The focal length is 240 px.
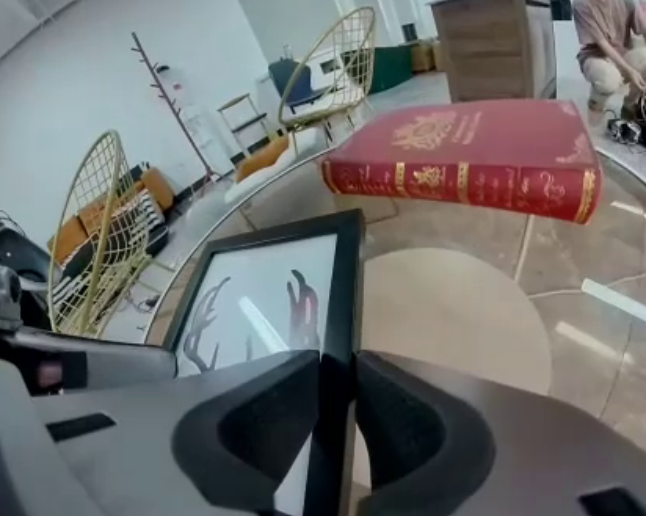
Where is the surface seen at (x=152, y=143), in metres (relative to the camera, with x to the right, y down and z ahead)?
(-1.980, -1.272, 2.254)

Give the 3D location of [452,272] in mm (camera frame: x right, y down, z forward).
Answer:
(247, 30, 421)

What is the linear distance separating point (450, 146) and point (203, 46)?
3309 millimetres

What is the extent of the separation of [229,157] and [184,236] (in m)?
1.434

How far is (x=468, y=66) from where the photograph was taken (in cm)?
84.0

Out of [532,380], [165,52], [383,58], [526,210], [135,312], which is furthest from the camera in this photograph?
[383,58]

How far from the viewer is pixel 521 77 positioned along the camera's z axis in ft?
2.232

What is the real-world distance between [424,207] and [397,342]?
69.4 centimetres

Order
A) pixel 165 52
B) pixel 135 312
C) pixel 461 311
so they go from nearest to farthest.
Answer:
pixel 461 311 < pixel 135 312 < pixel 165 52

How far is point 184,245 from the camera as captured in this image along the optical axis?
1666 millimetres

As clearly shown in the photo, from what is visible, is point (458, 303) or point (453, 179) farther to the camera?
point (458, 303)

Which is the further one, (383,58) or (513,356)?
(383,58)

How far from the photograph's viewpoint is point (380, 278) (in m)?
0.493

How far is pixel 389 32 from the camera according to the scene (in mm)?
2973

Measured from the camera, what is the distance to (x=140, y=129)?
211.6 centimetres

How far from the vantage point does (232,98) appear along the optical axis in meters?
2.459

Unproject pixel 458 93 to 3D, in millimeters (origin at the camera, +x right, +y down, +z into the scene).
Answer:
(718, -870, 982)

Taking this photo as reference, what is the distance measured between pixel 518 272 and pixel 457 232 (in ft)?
1.274

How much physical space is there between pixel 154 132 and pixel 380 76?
116.21 inches

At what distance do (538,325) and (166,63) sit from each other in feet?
11.403

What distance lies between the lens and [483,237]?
0.718 meters

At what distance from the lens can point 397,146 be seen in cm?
23.0

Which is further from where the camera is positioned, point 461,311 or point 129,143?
point 129,143
